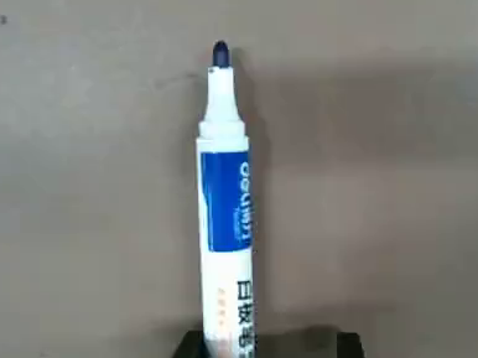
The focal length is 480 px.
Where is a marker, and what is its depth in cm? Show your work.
Pixel: (221, 144)
Opposite edges: (200, 266), (250, 265)
Size in pixels = √((250 − 200)² + (266 − 265)²) = 50 px
Actual size ≈ 1.4 cm
Depth = focal length × actual size ÷ size in pixels = 480 × 1.4 ÷ 50 = 13.4 cm
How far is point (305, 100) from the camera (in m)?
0.147
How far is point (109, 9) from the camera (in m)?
0.141
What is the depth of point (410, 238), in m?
0.156
